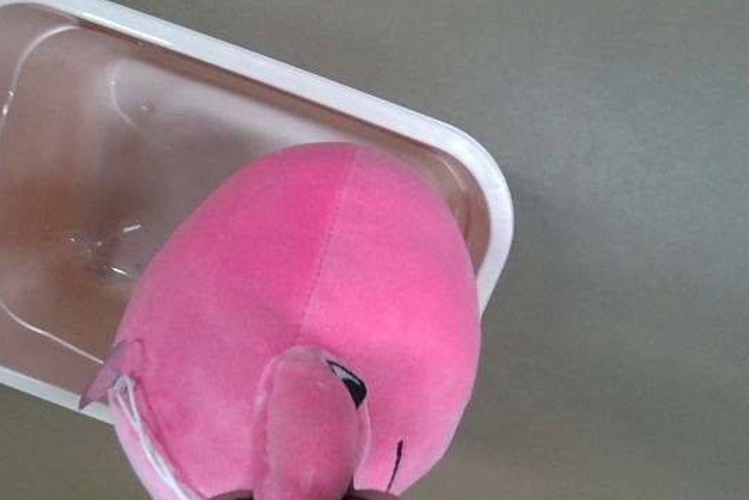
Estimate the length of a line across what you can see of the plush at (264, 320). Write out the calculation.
Real size ≈ 12.0 cm
Edge pixels: (170, 237), (431, 467)
Size in pixels = √((431 − 170)² + (467 − 237)²) = 348 px
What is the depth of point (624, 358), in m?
0.457
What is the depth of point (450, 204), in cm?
35.7
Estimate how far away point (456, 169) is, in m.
0.321
